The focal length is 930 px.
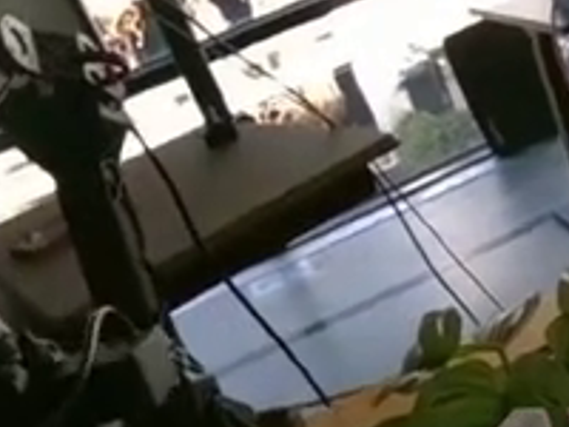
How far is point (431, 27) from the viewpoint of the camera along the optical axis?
3.723 meters

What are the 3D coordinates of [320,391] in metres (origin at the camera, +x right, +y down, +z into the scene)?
(0.108, 0.516, 2.681)

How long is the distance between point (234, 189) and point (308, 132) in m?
0.161

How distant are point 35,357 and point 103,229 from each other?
202mm

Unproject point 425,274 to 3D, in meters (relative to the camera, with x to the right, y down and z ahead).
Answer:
(0.483, 0.208, 3.114)

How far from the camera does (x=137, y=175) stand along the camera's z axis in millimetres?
1500

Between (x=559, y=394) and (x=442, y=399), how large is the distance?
0.193ft

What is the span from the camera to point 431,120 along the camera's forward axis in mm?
3818

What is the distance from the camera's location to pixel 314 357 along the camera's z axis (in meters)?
2.926

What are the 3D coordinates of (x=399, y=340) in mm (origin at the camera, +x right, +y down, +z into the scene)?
(352, 384, 2772)

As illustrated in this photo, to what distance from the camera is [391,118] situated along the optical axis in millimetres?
3818

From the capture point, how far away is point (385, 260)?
11.037ft

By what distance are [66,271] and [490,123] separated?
2.733 metres

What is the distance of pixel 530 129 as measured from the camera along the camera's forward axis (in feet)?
11.778

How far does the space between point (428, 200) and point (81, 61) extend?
3127 millimetres

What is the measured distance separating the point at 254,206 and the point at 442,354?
0.665 m

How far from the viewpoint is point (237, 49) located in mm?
3678

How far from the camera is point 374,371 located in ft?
8.717
